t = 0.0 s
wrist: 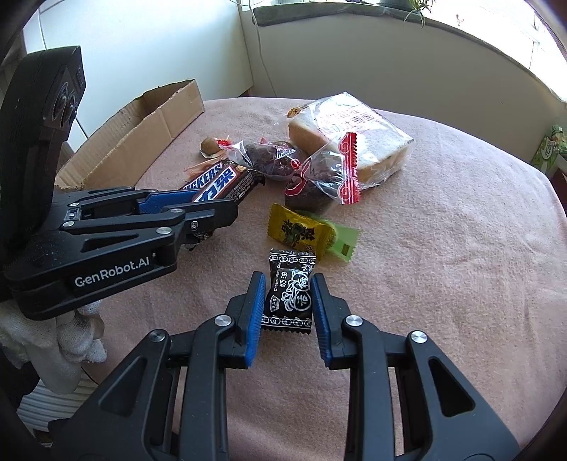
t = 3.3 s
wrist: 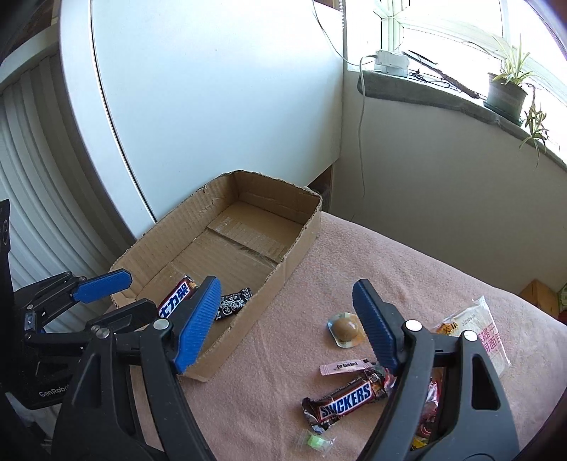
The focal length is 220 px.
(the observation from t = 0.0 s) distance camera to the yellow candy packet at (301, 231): 146mm
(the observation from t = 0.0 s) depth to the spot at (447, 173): 183mm
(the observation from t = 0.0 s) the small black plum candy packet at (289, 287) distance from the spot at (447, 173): 207mm
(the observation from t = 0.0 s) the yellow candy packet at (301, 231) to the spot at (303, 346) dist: 75mm
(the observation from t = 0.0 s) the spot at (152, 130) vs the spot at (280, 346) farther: The spot at (152, 130)
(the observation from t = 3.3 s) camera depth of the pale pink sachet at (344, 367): 169mm
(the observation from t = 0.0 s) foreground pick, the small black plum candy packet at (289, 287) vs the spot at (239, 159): The small black plum candy packet at (289, 287)
